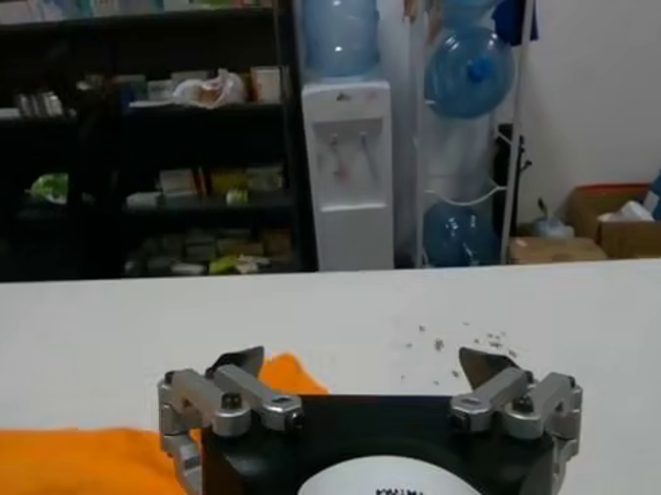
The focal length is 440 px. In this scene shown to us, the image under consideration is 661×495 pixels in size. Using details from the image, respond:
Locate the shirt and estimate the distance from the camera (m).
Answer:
[42, 459], 0.354 m

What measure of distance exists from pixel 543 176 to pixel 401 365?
1.808 m

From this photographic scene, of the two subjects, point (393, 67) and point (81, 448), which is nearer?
point (81, 448)

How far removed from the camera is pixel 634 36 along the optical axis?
5.461 feet

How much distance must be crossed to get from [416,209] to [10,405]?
4.951ft

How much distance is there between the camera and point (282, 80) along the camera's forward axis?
5.131ft

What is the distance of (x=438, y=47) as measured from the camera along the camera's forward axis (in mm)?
1427

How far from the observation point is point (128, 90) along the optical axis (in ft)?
5.588

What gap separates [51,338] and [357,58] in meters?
1.309

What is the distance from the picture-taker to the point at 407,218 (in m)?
1.988

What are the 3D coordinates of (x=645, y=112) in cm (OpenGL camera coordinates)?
(131.4, 56.3, -178.9)

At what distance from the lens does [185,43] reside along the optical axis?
1.739 metres

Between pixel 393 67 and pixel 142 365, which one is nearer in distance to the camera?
pixel 142 365

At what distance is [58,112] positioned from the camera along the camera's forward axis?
5.473 feet

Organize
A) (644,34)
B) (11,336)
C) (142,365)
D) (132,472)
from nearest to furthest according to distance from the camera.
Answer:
(132,472) → (142,365) → (11,336) → (644,34)

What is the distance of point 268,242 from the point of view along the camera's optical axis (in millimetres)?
2012

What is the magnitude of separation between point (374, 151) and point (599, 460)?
4.397ft

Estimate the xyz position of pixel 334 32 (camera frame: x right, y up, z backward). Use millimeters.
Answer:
(14, 711, -1458)
